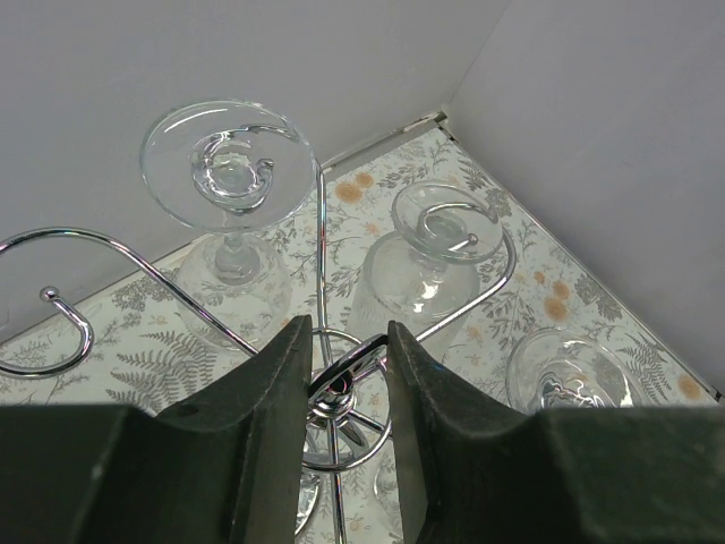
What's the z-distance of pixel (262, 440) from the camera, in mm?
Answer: Around 63 millimetres.
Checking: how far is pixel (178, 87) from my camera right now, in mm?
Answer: Around 372 millimetres.
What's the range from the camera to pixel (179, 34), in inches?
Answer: Around 13.1 inches.
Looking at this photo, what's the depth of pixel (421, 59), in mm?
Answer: Around 632 millimetres.
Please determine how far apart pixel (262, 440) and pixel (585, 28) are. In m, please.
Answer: Around 0.739 metres.
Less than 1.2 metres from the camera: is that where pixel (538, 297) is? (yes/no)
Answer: Yes.
